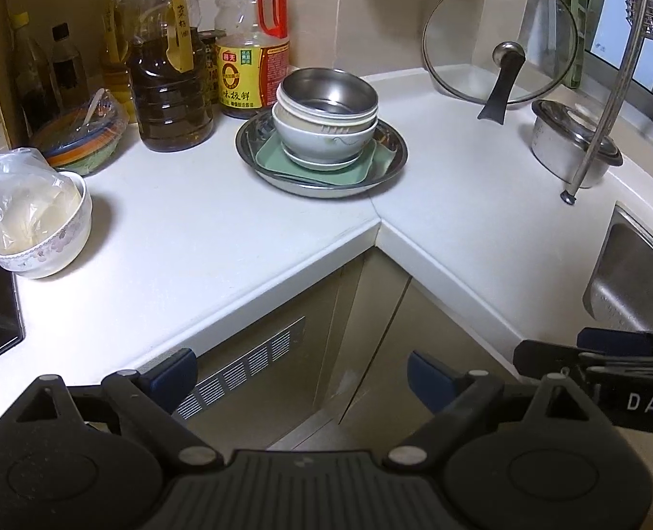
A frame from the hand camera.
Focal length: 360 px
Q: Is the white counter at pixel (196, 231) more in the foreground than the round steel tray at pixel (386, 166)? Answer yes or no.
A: yes
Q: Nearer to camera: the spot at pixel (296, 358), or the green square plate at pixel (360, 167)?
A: Looking at the spot at pixel (296, 358) and the green square plate at pixel (360, 167), the camera sits closer to the green square plate at pixel (360, 167).
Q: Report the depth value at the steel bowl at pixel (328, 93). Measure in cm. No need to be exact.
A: The distance from the camera to the steel bowl at pixel (328, 93) is 40 centimeters.
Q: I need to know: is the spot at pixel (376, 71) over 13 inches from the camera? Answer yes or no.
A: yes
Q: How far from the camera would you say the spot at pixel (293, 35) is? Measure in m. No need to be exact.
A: The range from the camera to the spot at pixel (293, 35) is 0.51 meters.
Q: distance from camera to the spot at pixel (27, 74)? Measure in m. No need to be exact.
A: The distance from the camera to the spot at pixel (27, 74) is 0.35 meters.
